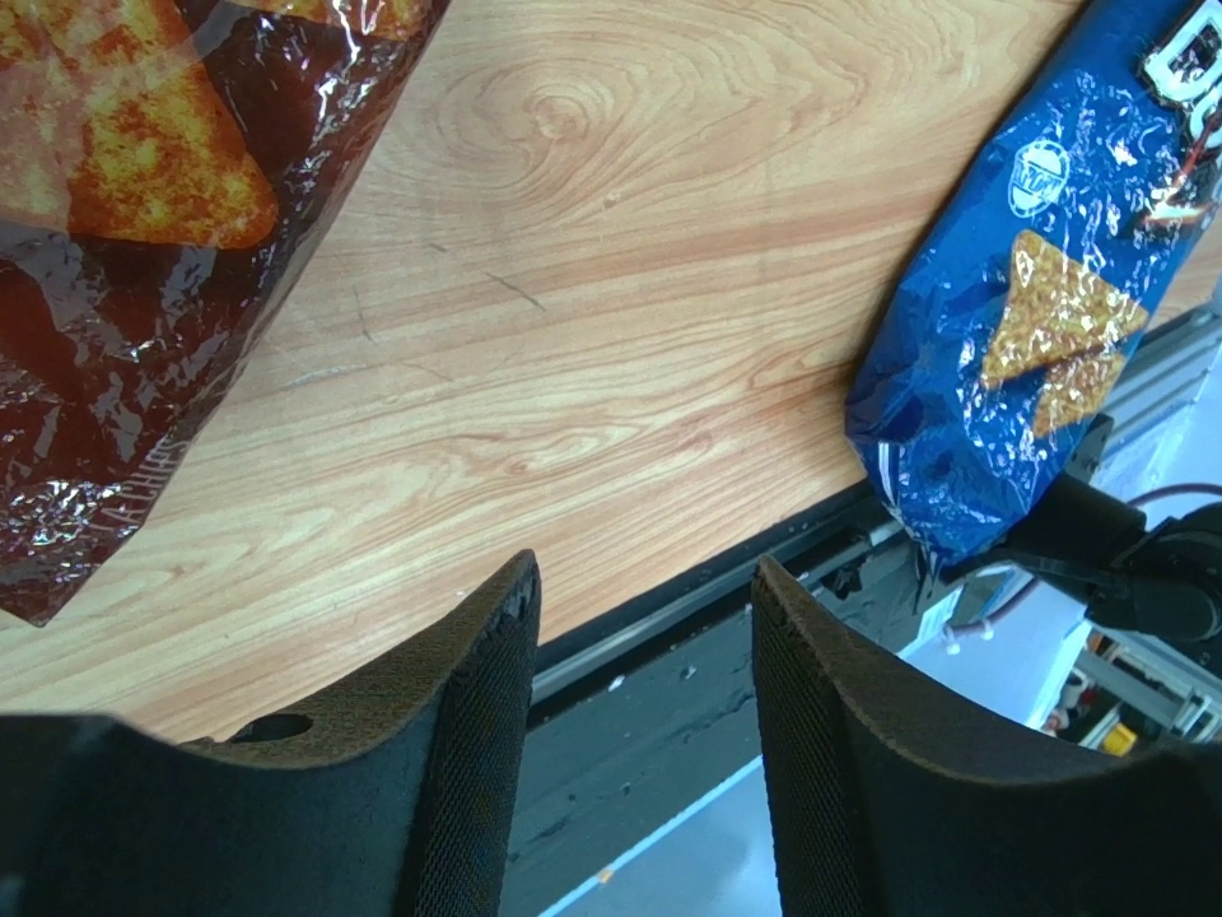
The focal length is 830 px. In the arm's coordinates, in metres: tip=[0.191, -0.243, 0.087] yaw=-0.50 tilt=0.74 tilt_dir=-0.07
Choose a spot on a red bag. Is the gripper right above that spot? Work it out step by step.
Red bag: pixel (13, 307)
Spot straight below the gripper: (430, 398)
Gap right in the picture ≈ -0.072 m
Gap up in the picture ≈ 0.056 m
Picture right, in the arm's axes = (cos(yaw), sin(yaw)) = (cos(-0.50), sin(-0.50)) = (0.878, -0.479)
Picture up, in the arm's axes = (-sin(yaw), cos(yaw)) = (0.479, 0.878)
Move = gap right × picture right + gap up × picture up = -0.072 × (0.878, -0.479) + 0.056 × (0.479, 0.878) = (-0.036, 0.084) m
Target = tip + move = (0.191, -0.243) + (-0.036, 0.084) = (0.155, -0.159) m
Length of the move = √((-0.036)² + 0.084²) = 0.091 m
Lined up (within 0.02 m)? 0.091 ≥ 0.02, so no
